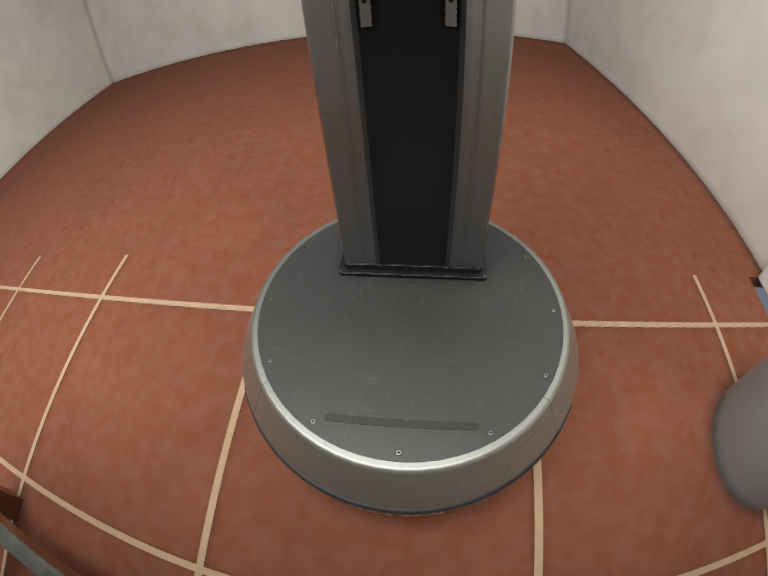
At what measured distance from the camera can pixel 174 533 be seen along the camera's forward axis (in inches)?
21.10

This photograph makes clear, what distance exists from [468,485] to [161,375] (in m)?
0.726

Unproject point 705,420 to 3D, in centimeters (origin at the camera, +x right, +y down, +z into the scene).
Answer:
(73.3, 30.2, 59.4)

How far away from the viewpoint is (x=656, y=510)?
50.1 cm

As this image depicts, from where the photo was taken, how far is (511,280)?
0.561 metres

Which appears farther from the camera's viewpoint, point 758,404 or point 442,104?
point 758,404

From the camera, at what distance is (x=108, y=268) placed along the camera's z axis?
101.8 centimetres

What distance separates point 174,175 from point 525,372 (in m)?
1.498

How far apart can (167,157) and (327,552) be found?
66.36 inches

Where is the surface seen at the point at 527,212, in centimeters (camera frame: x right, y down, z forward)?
(42.9, -22.6, 105.0)

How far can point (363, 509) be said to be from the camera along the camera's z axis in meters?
0.469

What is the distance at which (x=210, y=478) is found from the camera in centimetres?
61.5

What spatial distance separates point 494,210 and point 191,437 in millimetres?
989

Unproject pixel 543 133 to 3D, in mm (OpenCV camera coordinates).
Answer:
(667, -646, 1378)

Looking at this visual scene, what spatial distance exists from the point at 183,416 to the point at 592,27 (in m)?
3.209

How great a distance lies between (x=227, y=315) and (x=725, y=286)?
1450 mm

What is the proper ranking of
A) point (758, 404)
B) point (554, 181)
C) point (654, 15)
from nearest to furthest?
point (758, 404), point (554, 181), point (654, 15)

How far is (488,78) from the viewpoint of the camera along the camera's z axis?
33.5 centimetres

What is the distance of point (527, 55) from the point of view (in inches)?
86.14

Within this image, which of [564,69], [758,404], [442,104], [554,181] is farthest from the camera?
[564,69]

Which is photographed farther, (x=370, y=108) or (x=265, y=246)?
(x=265, y=246)

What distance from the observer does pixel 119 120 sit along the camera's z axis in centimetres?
201.6
